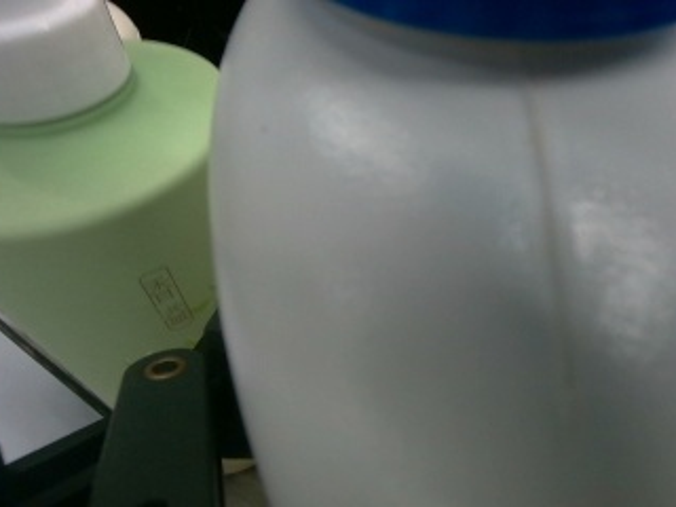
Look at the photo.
The estimated depth of the surface at (91,146) from the camera is 4.2 inches.
The estimated depth of the surface at (87,239) from the camera is 4.0 inches.
The estimated depth of the surface at (172,265) from the camera is 4.3 inches.
The estimated depth of the surface at (140,307) from the camera is 4.8 inches.
The estimated depth of the surface at (60,87) from the camera is 4.0 inches.
The estimated depth of the surface at (102,174) from the camera is 4.0 inches.
The surface at (117,284) sits 4.4 inches from the camera.
A string stretched from the surface at (140,307) to the surface at (172,265) would measure 0.8 inches.
